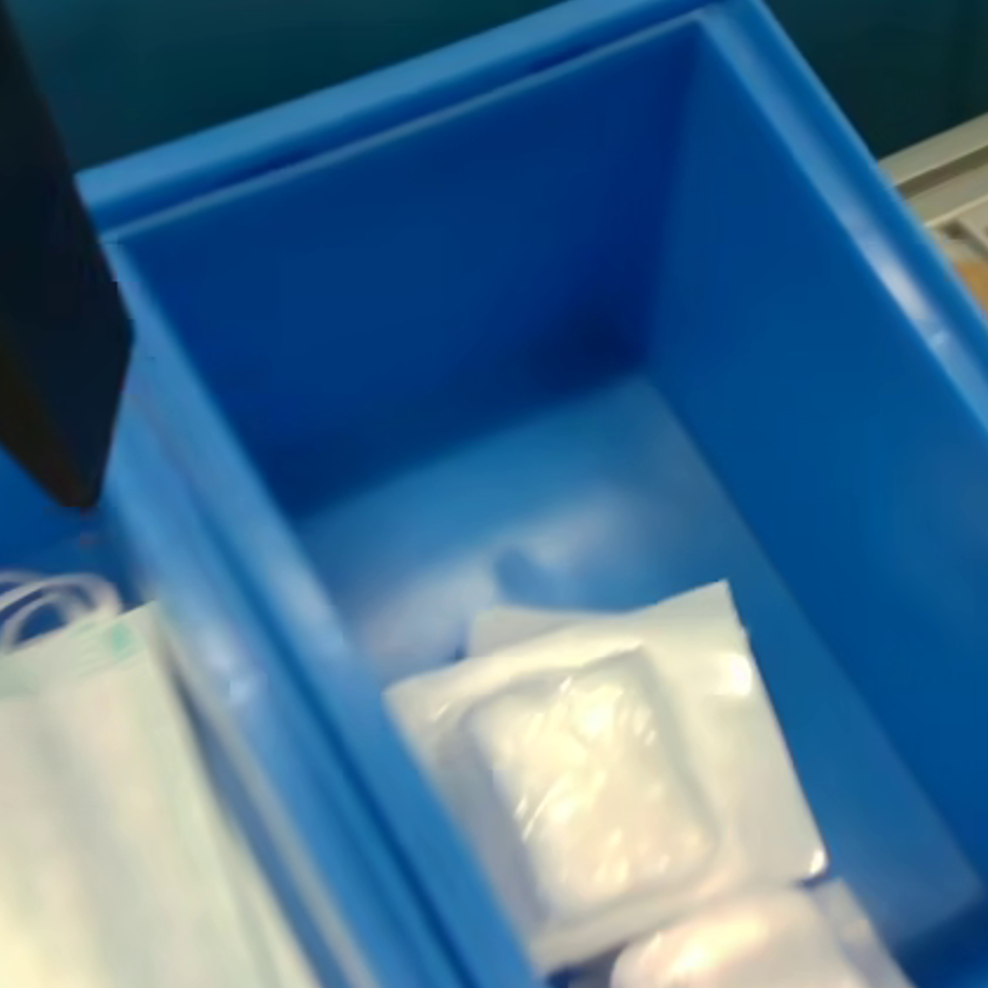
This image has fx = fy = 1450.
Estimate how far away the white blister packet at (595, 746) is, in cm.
29.9
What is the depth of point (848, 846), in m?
0.37
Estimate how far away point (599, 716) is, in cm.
30.8
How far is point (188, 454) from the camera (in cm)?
26.1
